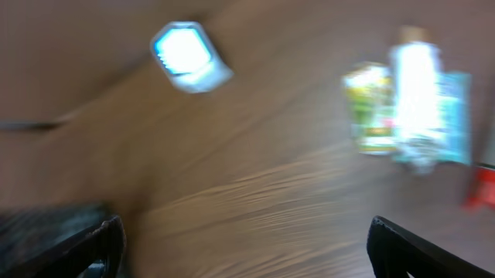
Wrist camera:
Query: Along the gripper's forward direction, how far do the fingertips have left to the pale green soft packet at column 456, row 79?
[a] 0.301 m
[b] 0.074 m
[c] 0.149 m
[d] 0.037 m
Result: [a]
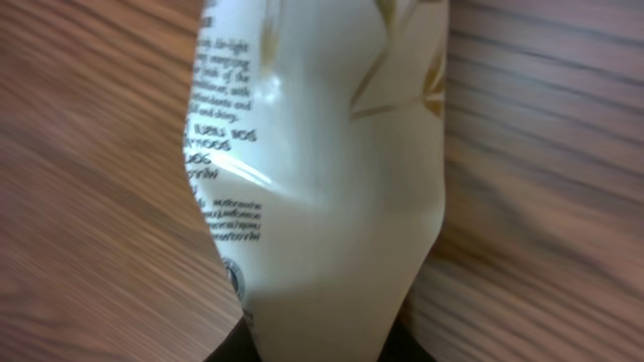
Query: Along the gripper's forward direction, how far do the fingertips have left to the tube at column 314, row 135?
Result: 0.006 m.
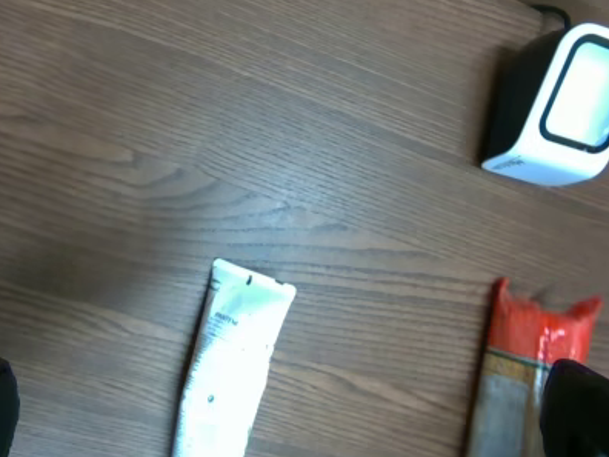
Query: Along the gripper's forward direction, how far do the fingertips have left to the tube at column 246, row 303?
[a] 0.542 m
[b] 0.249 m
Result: [b]
